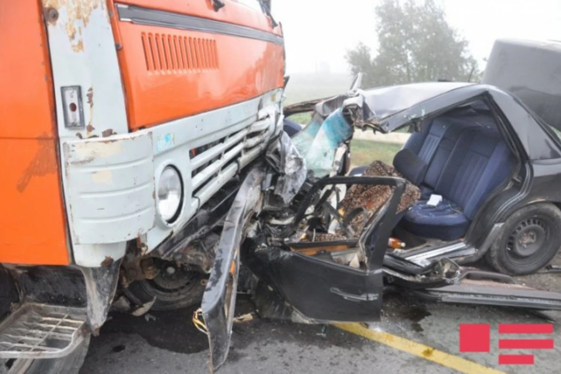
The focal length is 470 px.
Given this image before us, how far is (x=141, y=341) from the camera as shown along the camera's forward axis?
3109 mm

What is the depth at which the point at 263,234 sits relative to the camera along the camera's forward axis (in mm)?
3297

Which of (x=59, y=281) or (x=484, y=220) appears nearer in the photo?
(x=59, y=281)

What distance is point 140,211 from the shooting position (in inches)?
68.1

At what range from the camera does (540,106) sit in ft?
16.1

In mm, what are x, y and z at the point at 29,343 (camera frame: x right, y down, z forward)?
(-1038, 647, 1936)

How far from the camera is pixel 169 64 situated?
1988 mm

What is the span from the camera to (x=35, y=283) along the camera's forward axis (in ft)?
7.07

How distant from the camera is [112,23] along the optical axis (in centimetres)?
163

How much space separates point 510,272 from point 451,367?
5.02 ft

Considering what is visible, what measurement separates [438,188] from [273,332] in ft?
7.40

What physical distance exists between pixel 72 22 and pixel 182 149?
693 mm

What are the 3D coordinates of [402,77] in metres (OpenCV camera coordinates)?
(4.41, -3.96, 16.88)

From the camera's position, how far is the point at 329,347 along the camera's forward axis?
121 inches

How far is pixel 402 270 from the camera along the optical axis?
3.28 meters

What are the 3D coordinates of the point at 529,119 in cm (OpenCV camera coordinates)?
(203, -55, 380)

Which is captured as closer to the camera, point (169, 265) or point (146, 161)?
point (146, 161)

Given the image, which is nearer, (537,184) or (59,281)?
(59,281)

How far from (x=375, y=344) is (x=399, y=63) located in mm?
15303

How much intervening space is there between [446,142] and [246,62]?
7.94 ft

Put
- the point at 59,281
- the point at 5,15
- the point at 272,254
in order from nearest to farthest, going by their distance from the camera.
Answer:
1. the point at 5,15
2. the point at 59,281
3. the point at 272,254

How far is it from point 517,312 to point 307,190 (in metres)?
1.85

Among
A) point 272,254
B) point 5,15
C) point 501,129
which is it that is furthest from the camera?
point 501,129
